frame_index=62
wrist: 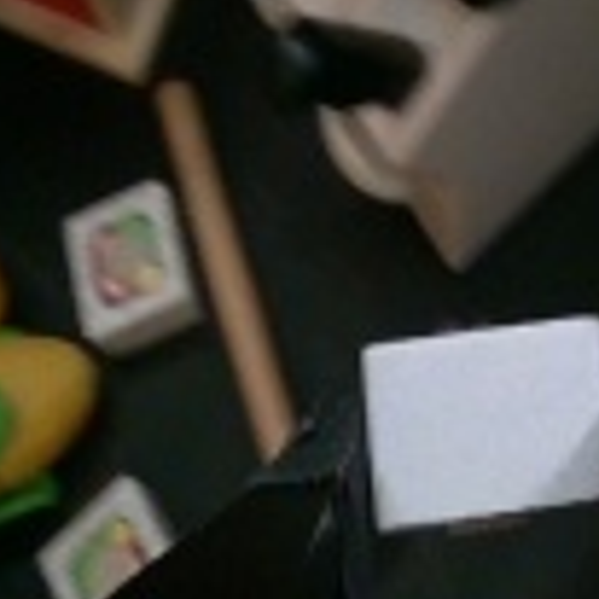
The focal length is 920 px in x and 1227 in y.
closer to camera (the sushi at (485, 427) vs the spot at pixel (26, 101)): the sushi at (485, 427)
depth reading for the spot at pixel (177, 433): 35.6 centimetres
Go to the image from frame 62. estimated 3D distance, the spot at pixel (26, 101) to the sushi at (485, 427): 31.7 centimetres
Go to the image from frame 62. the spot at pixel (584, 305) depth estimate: 33.2 centimetres
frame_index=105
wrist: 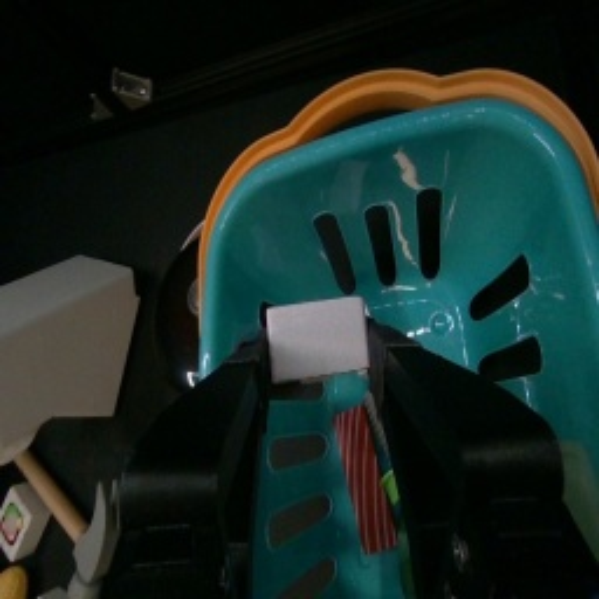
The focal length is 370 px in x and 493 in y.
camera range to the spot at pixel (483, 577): 6.7 centimetres
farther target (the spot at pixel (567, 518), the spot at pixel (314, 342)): the spot at pixel (314, 342)
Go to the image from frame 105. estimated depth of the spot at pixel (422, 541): 10.0 centimetres
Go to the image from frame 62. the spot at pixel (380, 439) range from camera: 13.4 centimetres
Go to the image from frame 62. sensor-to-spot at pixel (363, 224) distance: 35.9 centimetres
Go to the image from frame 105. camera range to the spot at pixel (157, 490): 7.0 centimetres
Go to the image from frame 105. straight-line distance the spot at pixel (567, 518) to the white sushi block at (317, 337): 8.2 centimetres
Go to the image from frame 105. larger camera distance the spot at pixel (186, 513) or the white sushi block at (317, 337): the white sushi block at (317, 337)
